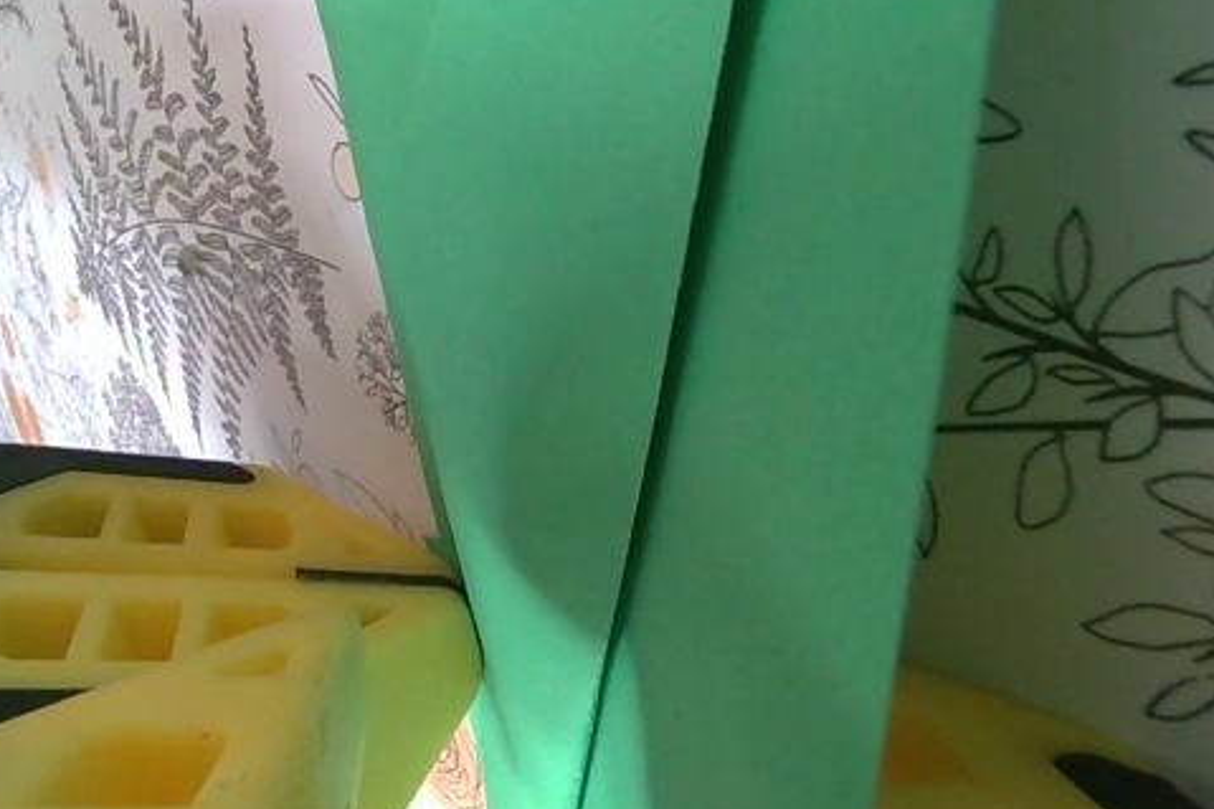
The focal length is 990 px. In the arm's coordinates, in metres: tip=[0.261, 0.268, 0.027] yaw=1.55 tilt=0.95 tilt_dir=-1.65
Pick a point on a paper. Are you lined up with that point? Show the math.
Paper: pixel (690, 176)
Going straight down, the gripper lands at: (562, 620)
Gap right in the picture ≈ 0.014 m
Gap up in the picture ≈ 0.049 m
Picture right, in the arm's axes = (cos(yaw), sin(yaw)) = (cos(1.55), sin(1.55)) = (0.021, 1.000)
Picture up, in the arm's axes = (-sin(yaw), cos(yaw)) = (-1.000, 0.021)
Move = gap right × picture right + gap up × picture up = 0.014 × (0.021, 1.000) + 0.049 × (-1.000, 0.021) = (-0.049, 0.015) m
Goal = tip + move = (0.261, 0.268) + (-0.049, 0.015) = (0.212, 0.283) m
Length of the move = √((-0.049)² + 0.015²) = 0.051 m
Lined up (within 0.02 m)? 0.051 ≥ 0.02, so no
